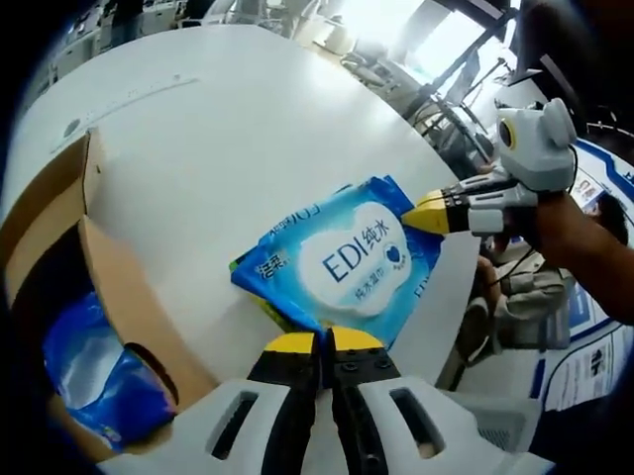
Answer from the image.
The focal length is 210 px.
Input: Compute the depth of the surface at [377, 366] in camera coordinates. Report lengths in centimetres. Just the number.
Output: 6.8
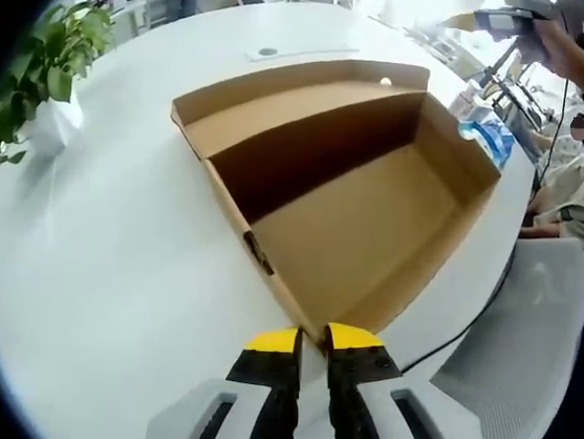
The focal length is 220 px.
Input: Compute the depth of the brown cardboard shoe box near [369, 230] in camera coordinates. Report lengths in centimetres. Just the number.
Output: 22.6
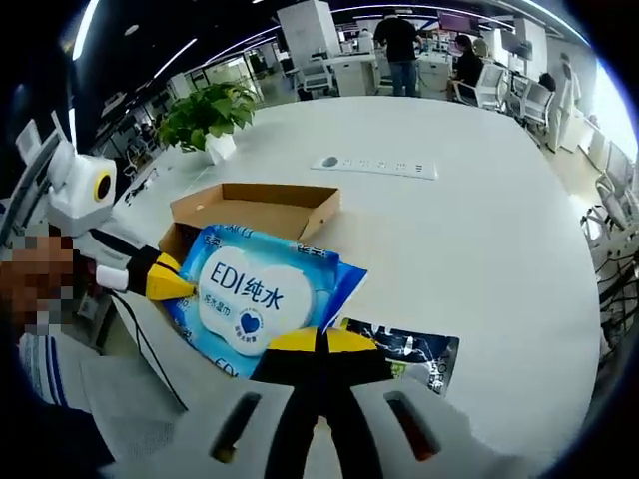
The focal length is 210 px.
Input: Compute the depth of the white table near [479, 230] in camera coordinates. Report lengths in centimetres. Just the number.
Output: 28.5
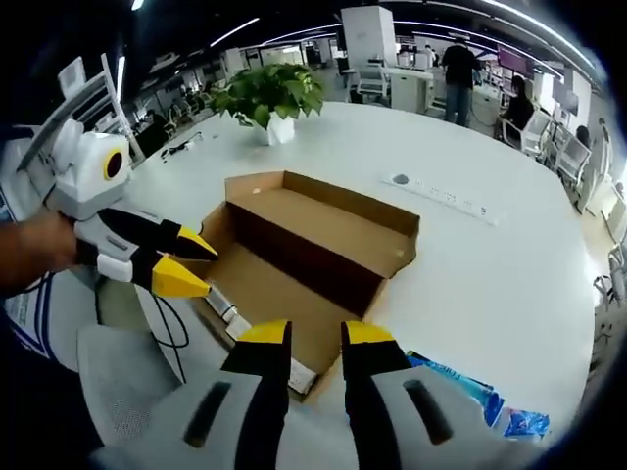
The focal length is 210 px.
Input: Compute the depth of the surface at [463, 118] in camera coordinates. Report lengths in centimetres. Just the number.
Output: 174.3
